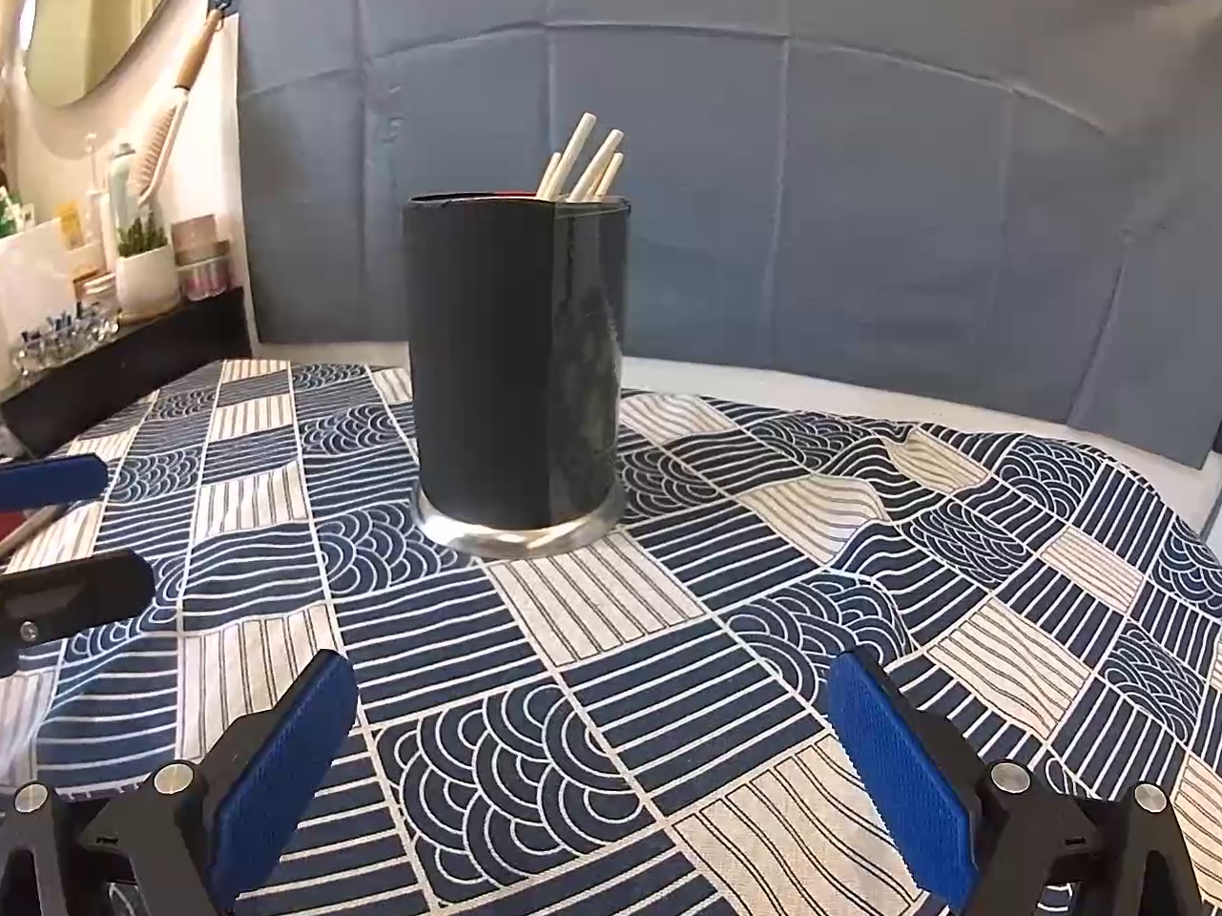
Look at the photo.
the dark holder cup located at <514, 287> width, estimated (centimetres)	9.6
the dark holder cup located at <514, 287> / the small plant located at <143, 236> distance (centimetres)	56.1
